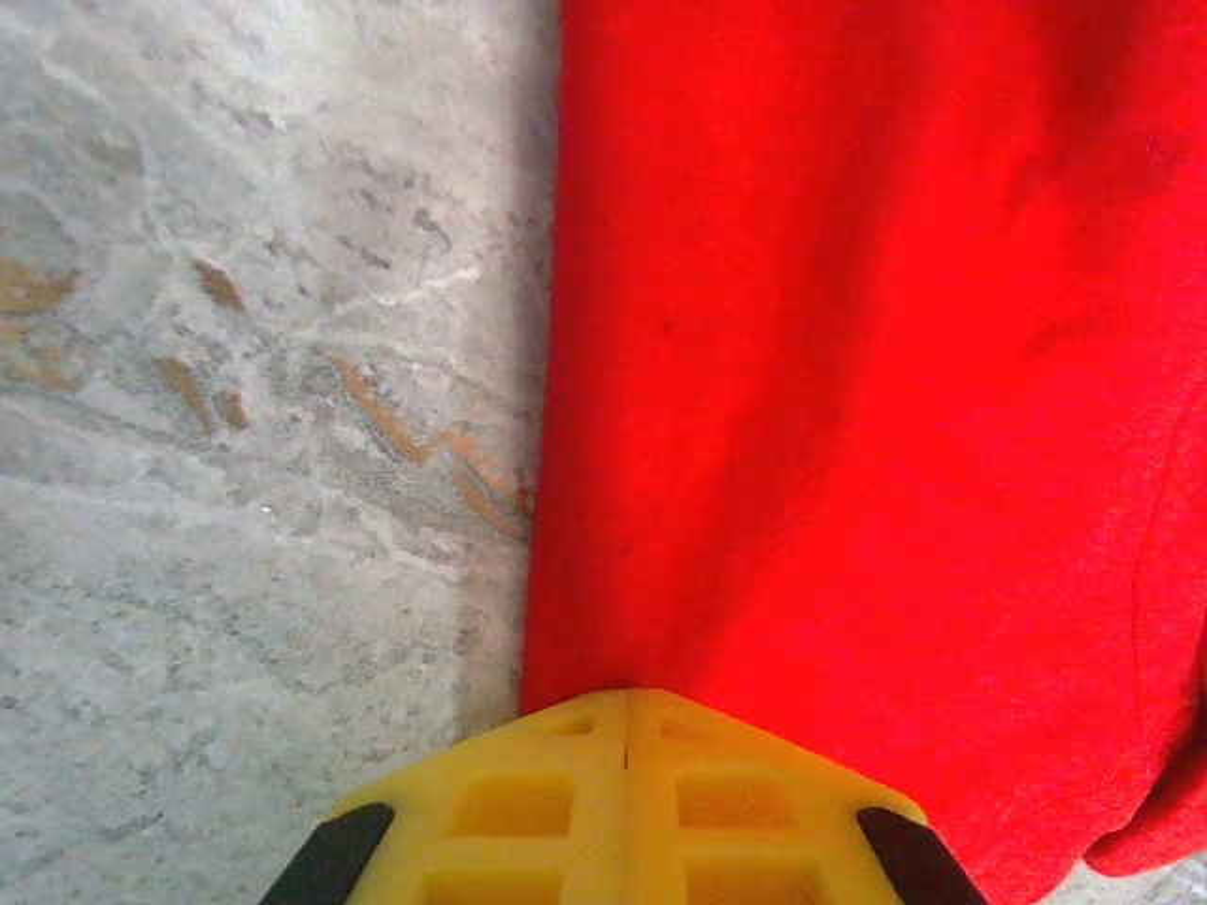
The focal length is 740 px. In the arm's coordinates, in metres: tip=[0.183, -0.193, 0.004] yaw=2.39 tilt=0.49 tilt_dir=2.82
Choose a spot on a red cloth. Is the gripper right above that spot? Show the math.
Red cloth: at (874, 504)
Spot straight below the gripper: (577, 675)
Offset right in the picture ≈ 0.052 m
Offset up in the picture ≈ 0.019 m
Picture right, in the arm's axes = (cos(yaw), sin(yaw)) = (cos(2.39), sin(2.39)) = (-0.731, 0.683)
Picture up, in the arm's axes = (-sin(yaw), cos(yaw)) = (-0.683, -0.731)
Move = offset right × picture right + offset up × picture up = 0.052 × (-0.731, 0.683) + 0.019 × (-0.683, -0.731) = (-0.051, 0.022) m
Target = tip + move = (0.183, -0.193) + (-0.051, 0.022) = (0.132, -0.171) m
Length of the move = √((-0.051)² + 0.022²) = 0.056 m
Lined up (within 0.02 m)? 0.056 ≥ 0.02, so no
